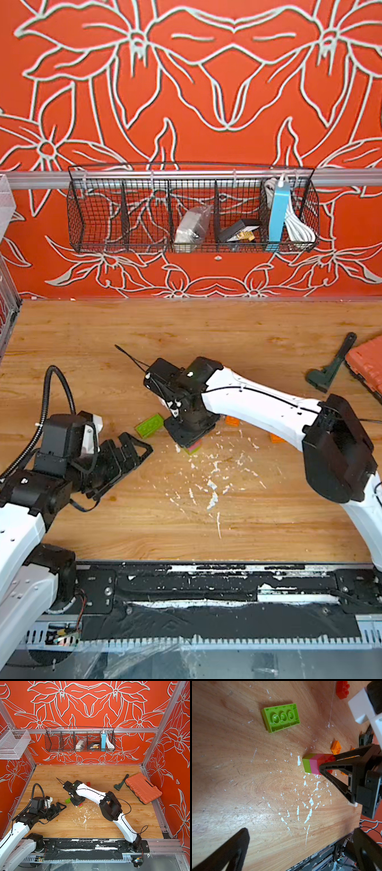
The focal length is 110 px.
As for the spot at pixel (304, 702) and the spot at pixel (218, 768), the farther away is the spot at pixel (304, 702).
As for the counter at (212, 779) and the spot at pixel (340, 743), the farther away is the spot at pixel (340, 743).
As for the spot at pixel (297, 842) and the spot at pixel (255, 863), the farther away is the spot at pixel (297, 842).
As for the spot at pixel (368, 707) and the spot at pixel (295, 787), the farther away is the spot at pixel (295, 787).
In the real scene, the spot at pixel (297, 842) and the counter at (212, 779) are separated by 222 millimetres, point to point.
A straight line from the spot at pixel (368, 707) to the spot at pixel (340, 743) would be 236 millimetres long.
